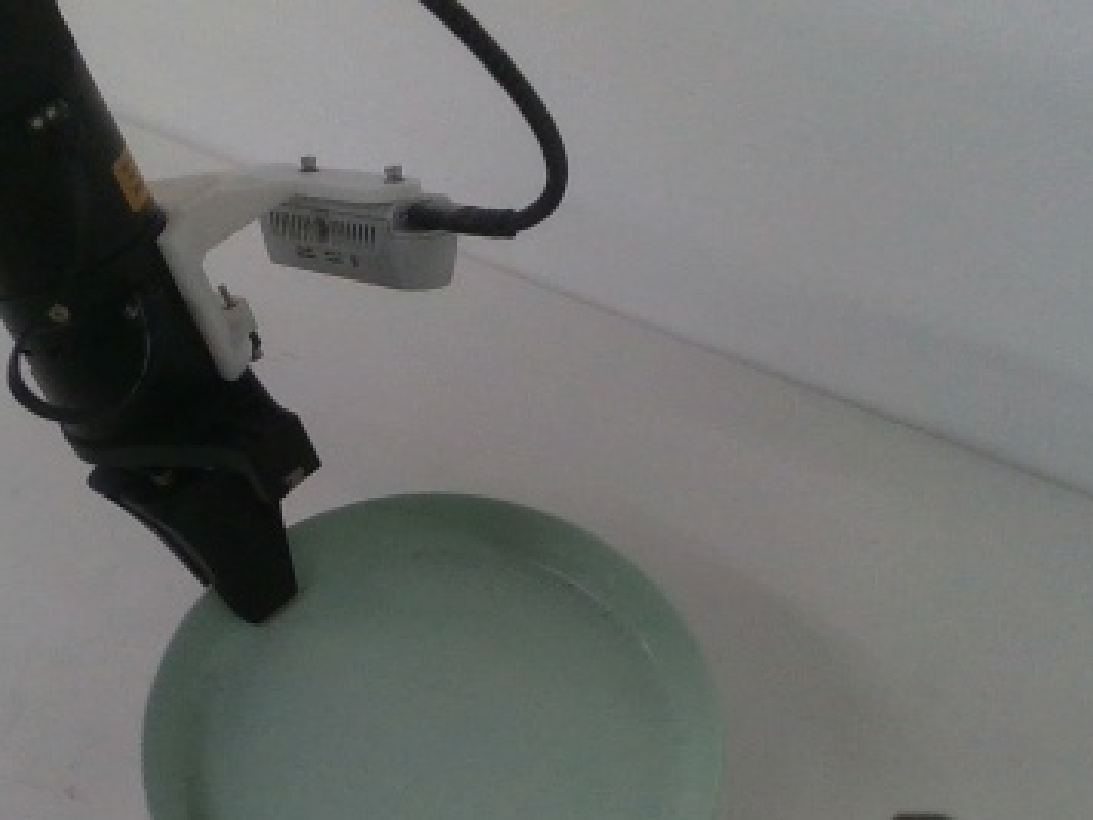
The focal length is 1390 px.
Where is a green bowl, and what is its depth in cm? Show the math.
Pixel: (443, 753)
Edges: (145, 752), (719, 752)
Apparent size = 719 - 145 = 574 px
Actual size: about 18.6 cm
Depth = focal length * actual size / apparent size = 1390 * 18.6 / 574 = 45.0 cm
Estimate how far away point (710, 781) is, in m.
0.439
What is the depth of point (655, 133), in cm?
62.6
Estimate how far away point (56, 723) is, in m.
0.533
